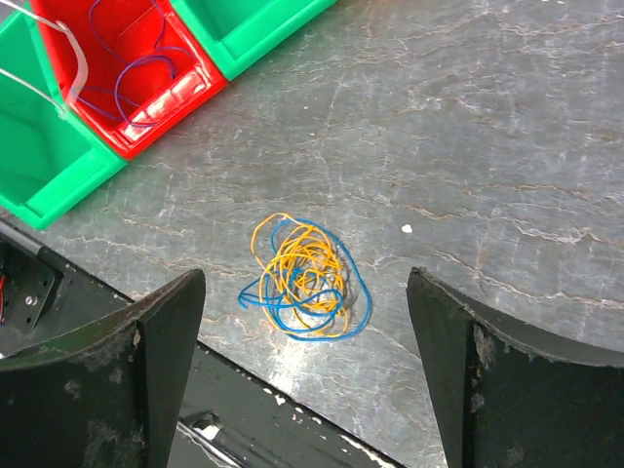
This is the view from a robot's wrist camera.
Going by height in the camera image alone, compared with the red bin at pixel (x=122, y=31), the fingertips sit lower.
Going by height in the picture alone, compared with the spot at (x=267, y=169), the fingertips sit lower.
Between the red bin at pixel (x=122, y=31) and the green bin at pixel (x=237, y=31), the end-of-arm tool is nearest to the green bin.
